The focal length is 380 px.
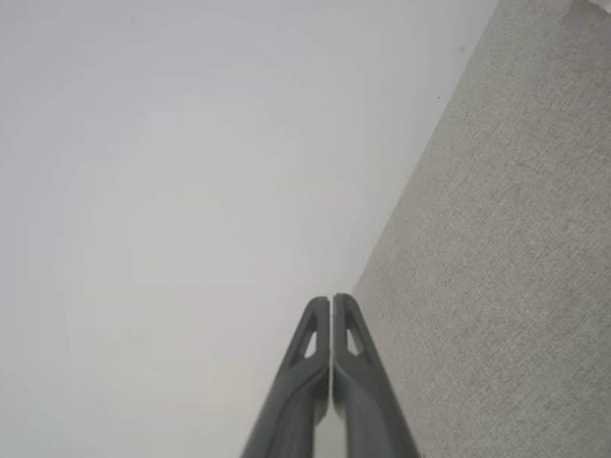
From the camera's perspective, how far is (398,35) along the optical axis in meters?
0.518

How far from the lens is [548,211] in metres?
0.196

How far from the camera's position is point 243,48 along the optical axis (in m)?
0.520

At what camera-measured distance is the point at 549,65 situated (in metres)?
0.234

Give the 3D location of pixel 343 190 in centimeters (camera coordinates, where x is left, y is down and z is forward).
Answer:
(-6.1, -6.2, 61.1)

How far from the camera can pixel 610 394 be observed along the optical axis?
14.0cm

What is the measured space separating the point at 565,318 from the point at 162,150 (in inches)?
21.16

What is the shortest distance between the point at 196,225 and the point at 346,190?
0.810 feet

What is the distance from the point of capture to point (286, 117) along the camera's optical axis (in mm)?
560

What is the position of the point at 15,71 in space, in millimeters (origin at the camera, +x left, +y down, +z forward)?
(366, -199, 489)

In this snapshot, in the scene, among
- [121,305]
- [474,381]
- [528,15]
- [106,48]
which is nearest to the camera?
[474,381]

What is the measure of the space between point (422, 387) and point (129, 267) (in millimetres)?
525

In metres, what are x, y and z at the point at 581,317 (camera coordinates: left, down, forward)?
(-0.123, 0.039, 0.160)

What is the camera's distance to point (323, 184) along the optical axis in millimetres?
606

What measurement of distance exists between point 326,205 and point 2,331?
23.25 inches

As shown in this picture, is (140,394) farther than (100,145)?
Yes

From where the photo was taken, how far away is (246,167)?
0.587 m

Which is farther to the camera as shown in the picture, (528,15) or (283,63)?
(283,63)

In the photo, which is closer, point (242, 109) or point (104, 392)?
point (242, 109)

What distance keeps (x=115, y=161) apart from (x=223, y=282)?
0.836 feet

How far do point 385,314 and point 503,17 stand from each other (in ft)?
0.933

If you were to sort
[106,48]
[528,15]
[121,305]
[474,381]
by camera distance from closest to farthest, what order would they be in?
[474,381] < [528,15] < [106,48] < [121,305]

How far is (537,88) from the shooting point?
0.785 ft
